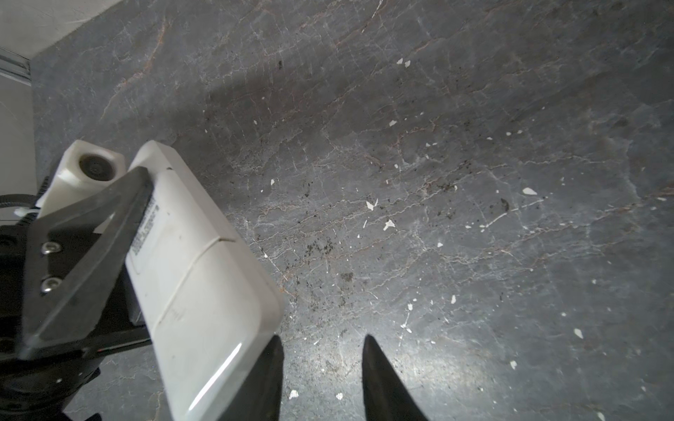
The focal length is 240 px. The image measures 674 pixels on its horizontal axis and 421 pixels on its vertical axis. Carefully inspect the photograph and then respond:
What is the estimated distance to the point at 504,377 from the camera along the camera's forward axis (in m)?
0.19

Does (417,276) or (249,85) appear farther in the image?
(249,85)

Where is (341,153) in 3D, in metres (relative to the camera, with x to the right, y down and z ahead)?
(0.018, -0.055, 0.240)

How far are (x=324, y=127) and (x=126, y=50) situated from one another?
0.34 metres

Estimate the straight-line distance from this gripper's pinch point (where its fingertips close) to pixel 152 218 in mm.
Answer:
95

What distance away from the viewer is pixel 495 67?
0.20m

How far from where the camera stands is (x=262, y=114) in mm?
270

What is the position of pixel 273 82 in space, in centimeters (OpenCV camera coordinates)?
(-5.6, -13.6, 26.6)

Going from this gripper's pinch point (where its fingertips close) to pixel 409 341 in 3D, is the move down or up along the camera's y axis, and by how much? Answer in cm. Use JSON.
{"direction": "down", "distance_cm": 6.2}

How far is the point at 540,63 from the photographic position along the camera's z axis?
18.8cm

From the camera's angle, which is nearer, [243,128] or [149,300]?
[149,300]

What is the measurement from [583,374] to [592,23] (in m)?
0.25

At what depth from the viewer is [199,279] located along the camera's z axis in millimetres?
88

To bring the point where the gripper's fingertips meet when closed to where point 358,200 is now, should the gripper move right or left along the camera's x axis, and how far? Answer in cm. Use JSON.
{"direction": "right", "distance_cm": 3.6}

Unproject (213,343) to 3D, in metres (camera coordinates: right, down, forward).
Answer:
(-0.036, 0.041, 0.078)

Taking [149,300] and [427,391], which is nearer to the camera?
[149,300]

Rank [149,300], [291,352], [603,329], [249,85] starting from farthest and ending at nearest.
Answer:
[249,85]
[291,352]
[603,329]
[149,300]

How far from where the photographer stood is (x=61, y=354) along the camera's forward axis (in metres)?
0.12

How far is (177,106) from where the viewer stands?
0.31 meters

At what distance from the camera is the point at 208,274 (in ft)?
0.28

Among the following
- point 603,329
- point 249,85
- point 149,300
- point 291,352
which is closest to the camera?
point 149,300

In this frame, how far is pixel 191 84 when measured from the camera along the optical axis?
30.6 cm

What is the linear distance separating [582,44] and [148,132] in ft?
1.53

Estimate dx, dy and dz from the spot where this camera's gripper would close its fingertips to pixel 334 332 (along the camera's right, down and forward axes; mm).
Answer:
(13, 65, 146)

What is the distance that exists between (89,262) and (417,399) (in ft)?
0.86

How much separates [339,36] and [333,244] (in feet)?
0.66

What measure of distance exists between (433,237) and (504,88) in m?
0.13
